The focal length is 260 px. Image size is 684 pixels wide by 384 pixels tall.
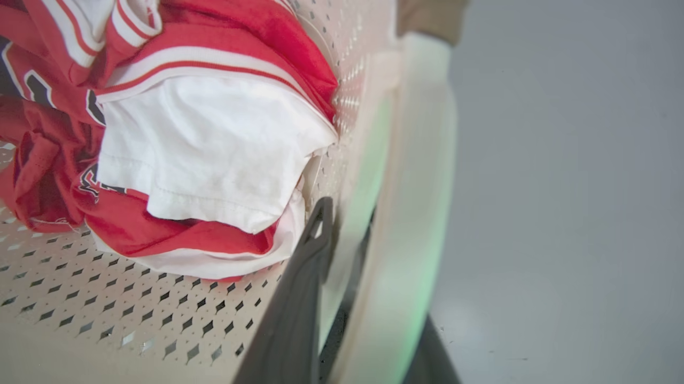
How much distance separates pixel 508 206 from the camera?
214mm

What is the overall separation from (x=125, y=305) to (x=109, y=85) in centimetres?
13.7

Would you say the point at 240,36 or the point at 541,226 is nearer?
the point at 240,36

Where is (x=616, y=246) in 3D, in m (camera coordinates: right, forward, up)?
(0.249, 0.222, -0.052)

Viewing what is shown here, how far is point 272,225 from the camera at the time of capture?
0.599ft

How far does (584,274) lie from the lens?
9.03 inches

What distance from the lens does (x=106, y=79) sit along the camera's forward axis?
151mm

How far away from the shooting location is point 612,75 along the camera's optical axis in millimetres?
186

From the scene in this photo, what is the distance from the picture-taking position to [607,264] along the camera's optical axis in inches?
8.93

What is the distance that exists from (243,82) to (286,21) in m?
0.05

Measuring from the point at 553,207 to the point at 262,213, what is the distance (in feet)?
0.77

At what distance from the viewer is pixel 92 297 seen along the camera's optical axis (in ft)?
0.52

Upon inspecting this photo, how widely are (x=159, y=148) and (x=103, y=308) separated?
107mm

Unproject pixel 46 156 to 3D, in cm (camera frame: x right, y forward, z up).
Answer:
(-19.9, 16.8, 2.2)

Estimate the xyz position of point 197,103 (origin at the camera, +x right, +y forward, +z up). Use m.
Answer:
(-0.085, 0.155, 0.051)

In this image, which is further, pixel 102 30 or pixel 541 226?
pixel 541 226

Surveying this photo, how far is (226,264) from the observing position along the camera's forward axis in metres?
0.18

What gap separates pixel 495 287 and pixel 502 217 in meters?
0.07

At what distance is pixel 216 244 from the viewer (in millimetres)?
175

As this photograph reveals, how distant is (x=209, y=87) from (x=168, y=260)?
12.2 centimetres
